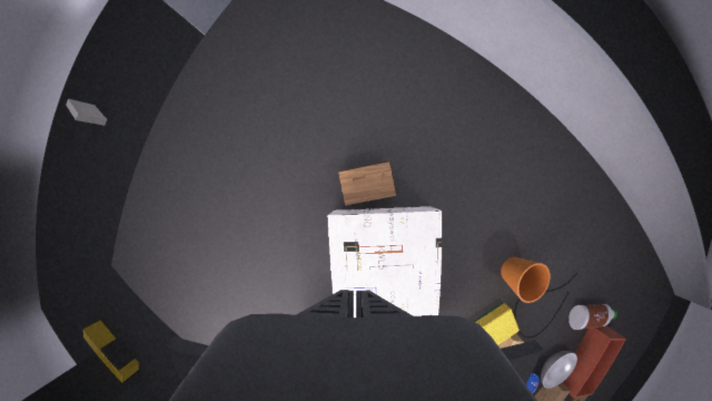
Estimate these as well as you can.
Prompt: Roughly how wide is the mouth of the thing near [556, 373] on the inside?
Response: Roughly 4.6in

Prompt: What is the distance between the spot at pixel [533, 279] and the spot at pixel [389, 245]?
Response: Roughly 12.5in

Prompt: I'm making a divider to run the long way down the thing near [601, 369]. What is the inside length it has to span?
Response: Roughly 7.5in

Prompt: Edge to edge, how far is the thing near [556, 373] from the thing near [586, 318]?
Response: Roughly 2.7in

